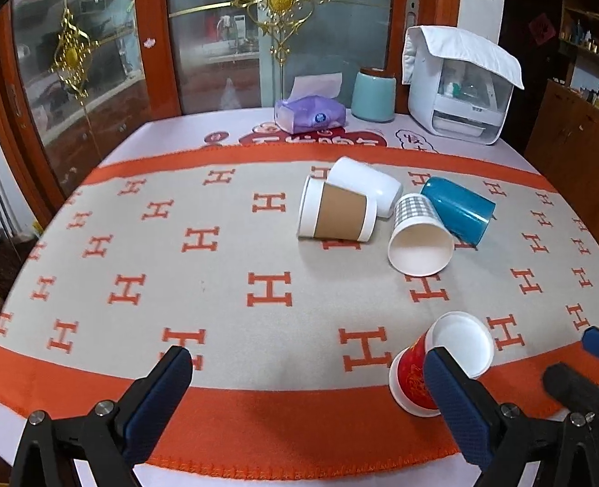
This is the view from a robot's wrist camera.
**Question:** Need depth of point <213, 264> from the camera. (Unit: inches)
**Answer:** 12.4 in from the camera.

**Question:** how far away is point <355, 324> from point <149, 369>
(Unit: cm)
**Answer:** 20.7 cm or so.

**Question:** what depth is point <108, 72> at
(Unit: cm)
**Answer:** I'd say 125.7 cm.

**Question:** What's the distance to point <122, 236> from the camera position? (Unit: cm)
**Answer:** Maybe 35.3 cm.

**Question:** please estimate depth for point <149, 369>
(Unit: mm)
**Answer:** Somewhere near 220 mm.

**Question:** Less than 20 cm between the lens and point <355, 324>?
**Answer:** No.

